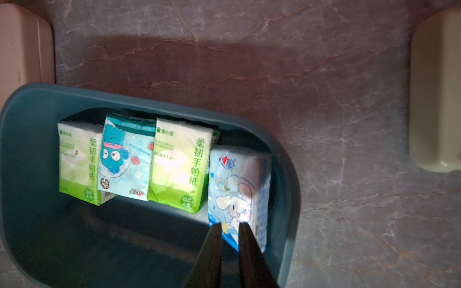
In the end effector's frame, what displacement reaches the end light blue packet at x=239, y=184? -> right 0.8 cm, up 0.5 cm, forward 3.4 cm
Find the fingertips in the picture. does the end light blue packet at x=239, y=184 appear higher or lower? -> higher
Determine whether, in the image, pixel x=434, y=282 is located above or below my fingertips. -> below
